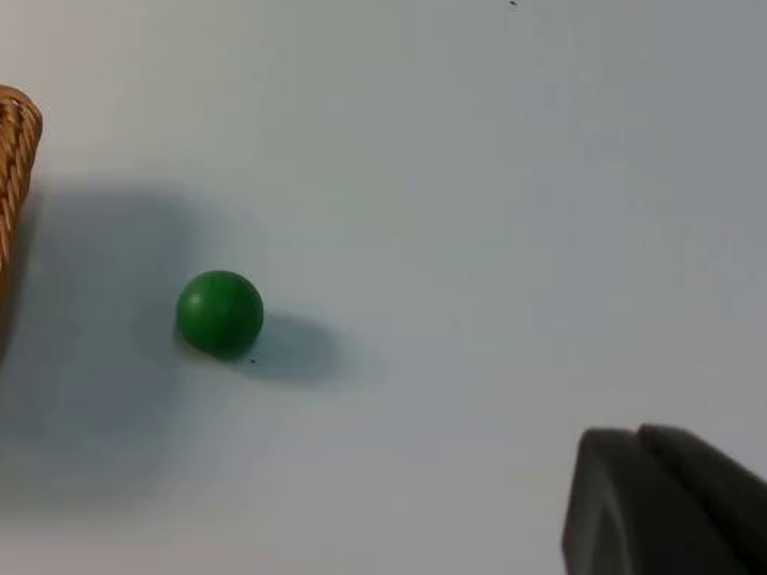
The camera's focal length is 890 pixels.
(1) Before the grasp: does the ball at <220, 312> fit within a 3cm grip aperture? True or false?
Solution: False
